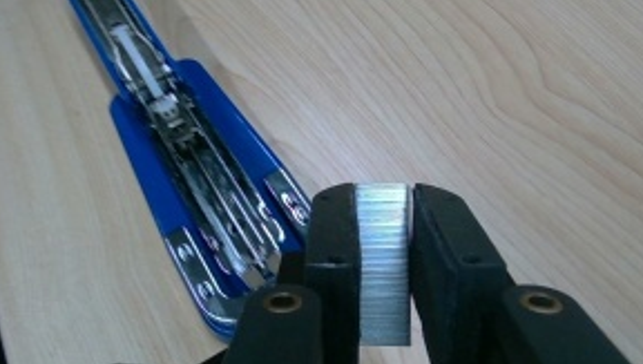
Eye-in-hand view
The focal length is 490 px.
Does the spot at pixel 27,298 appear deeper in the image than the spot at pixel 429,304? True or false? true
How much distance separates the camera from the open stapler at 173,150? around 19.1 cm
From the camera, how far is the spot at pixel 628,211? around 18.4 cm
